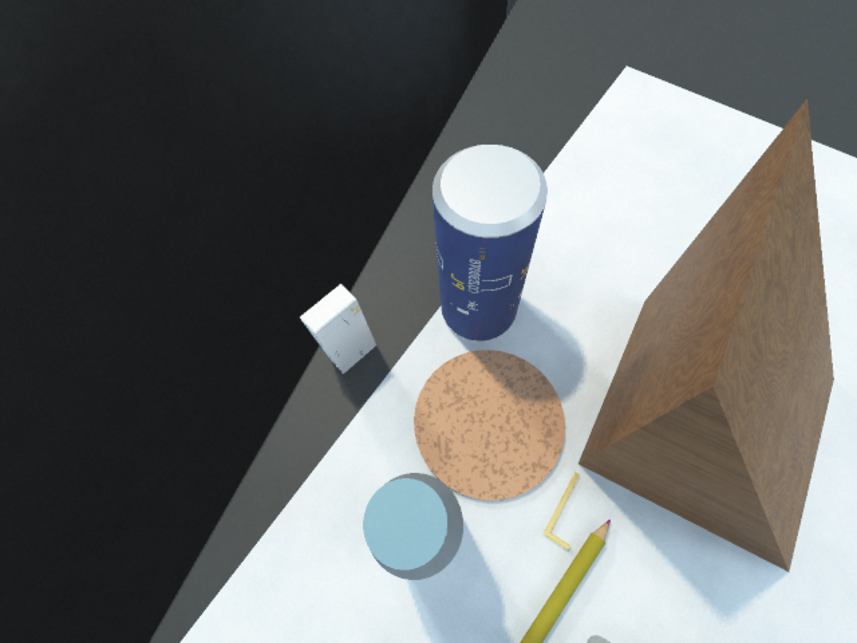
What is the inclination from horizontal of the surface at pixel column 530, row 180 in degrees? 1 degree.
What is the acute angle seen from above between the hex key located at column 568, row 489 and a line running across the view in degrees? 57 degrees.
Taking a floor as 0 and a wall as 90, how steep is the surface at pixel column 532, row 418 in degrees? 0 degrees.
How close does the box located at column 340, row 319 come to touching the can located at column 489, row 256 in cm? 5.0 centimeters.
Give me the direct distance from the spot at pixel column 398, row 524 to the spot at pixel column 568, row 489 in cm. 15.2 centimeters.
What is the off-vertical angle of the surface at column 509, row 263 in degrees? 0 degrees.
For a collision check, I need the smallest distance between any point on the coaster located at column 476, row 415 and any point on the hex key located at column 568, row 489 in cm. 1.2 centimeters.
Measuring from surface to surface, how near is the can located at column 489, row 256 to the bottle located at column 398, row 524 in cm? 9.9 centimeters.
